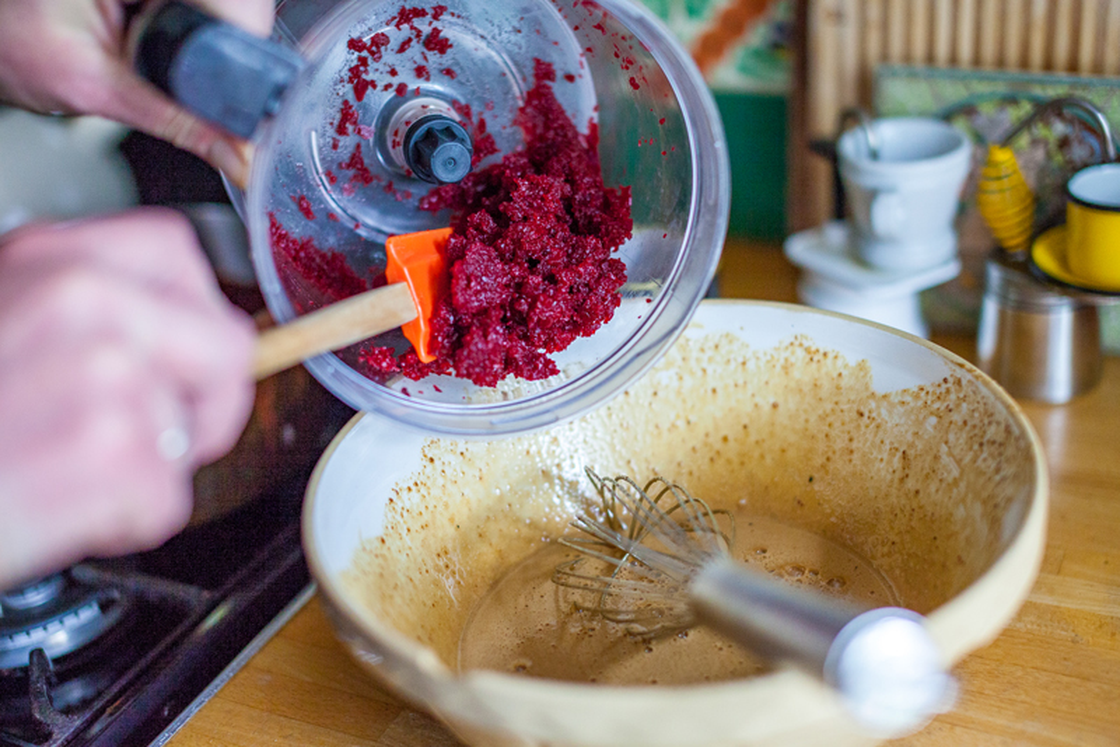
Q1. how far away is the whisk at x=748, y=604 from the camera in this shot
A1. 563 millimetres

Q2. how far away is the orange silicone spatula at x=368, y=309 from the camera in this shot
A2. 631 millimetres

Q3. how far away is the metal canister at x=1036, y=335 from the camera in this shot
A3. 878 millimetres

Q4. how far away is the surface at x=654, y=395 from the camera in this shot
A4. 787 millimetres

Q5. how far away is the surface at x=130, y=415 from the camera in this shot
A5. 516 millimetres

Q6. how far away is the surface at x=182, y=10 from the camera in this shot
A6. 581 millimetres

